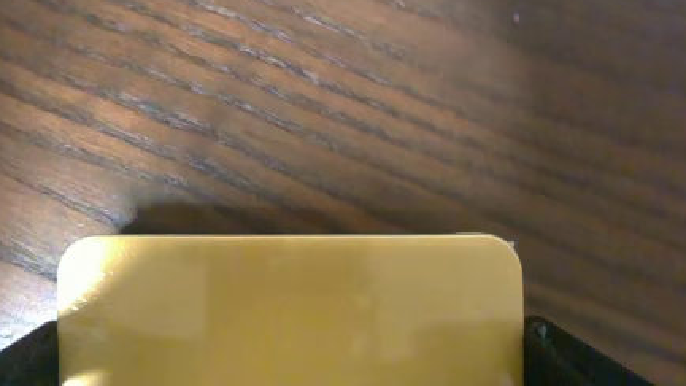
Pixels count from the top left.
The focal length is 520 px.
[request] Judge whether pixel <443, 161> lies more than 20 centimetres away from the camera. Yes or no?
[reply] no
[request] how far past pixel <221, 262> is pixel <643, 215>, depth-wise
[reply] 2.2 centimetres
[request] How far away from the viewer does pixel <640, 169> sit?
[reply] 10.7 centimetres
[request] Estimate the distance that separates pixel <643, 215> and pixel <254, 78>.
[reply] 8.1 centimetres
[request] How far is pixel <664, 297> located from pixel <221, 262>?
[reply] 8.5 centimetres
[request] From the camera, how far is pixel <664, 297>?
[reply] 10.7 centimetres
[request] Not the pixel distance, the real one: how far is pixel <640, 169> from pixel <443, 161>?
[reply] 3.8 centimetres
[request] i need the depth for pixel <342, 146>
[reply] 10.4 centimetres
